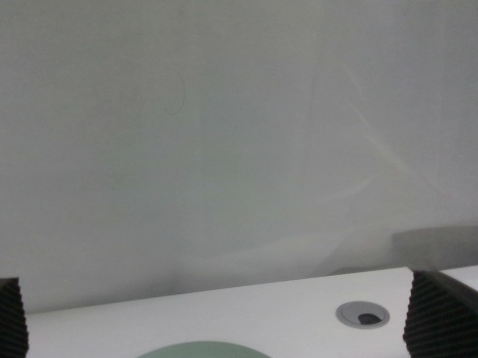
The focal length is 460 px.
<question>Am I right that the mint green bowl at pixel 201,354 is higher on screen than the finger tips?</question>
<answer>No.</answer>
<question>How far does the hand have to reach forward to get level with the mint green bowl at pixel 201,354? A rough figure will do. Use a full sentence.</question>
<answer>Depth-wise, along the approach, the mint green bowl at pixel 201,354 lies in front of the fingers by 27 centimeters.</answer>
